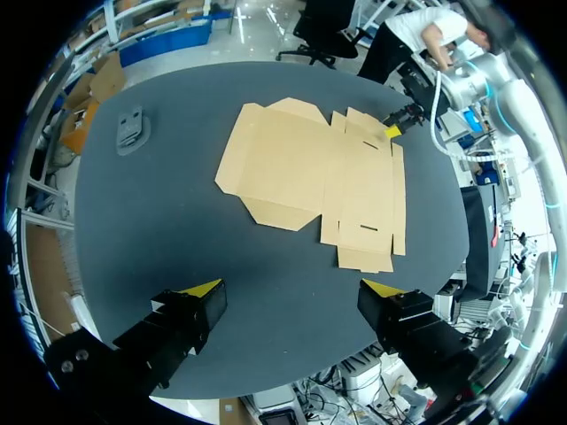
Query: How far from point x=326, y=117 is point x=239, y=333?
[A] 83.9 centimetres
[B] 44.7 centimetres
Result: [B] 44.7 centimetres
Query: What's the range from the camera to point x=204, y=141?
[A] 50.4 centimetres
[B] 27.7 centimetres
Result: [B] 27.7 centimetres
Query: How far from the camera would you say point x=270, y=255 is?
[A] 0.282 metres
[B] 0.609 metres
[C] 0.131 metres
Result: [A] 0.282 metres
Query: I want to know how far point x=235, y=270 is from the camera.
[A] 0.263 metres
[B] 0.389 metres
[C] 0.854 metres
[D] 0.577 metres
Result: [A] 0.263 metres
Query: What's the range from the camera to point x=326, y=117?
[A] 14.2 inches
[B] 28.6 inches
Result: [A] 14.2 inches
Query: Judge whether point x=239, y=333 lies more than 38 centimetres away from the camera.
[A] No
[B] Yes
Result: [A] No
